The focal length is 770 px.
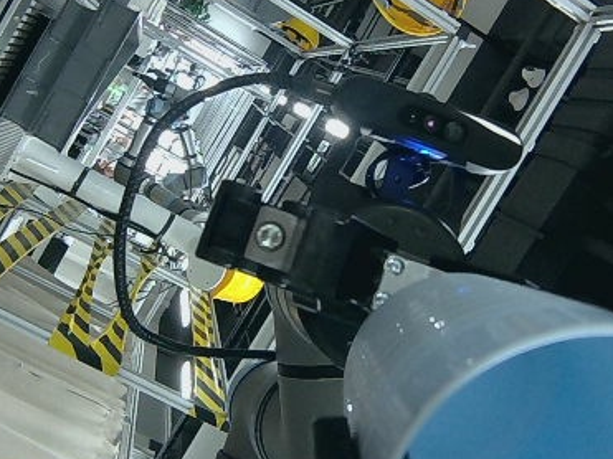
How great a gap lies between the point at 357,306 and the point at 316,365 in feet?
0.591

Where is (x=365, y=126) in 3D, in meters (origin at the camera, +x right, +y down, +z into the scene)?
(0.027, -0.046, 0.341)

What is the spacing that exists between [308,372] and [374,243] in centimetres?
19.4

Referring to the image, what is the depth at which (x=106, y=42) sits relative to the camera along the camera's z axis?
2.023 metres

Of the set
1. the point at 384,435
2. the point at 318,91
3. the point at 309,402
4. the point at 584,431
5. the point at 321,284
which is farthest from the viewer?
the point at 309,402

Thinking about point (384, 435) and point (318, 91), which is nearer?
point (384, 435)

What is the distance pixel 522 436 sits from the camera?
198 millimetres

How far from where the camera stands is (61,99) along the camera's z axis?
2.053 meters

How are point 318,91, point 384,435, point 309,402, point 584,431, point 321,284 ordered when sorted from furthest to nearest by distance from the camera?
point 309,402
point 318,91
point 321,284
point 584,431
point 384,435

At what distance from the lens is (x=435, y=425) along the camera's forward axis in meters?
0.203

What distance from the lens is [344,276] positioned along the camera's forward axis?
9.93 inches

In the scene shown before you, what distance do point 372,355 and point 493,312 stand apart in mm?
31

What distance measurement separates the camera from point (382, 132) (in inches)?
13.33

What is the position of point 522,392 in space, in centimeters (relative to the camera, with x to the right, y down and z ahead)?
(5.4, 4.1, 19.6)

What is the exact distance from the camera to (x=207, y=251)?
0.242m

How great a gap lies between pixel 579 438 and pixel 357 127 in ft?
0.630

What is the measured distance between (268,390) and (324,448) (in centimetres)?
38.5

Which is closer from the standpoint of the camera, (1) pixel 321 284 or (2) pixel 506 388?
(2) pixel 506 388

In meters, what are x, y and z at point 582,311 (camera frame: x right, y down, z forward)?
(0.050, 0.015, 0.140)

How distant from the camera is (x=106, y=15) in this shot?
200.4 cm

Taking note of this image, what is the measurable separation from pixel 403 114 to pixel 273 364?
0.252 metres

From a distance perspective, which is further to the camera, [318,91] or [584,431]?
[318,91]

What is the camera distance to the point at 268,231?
0.243 meters
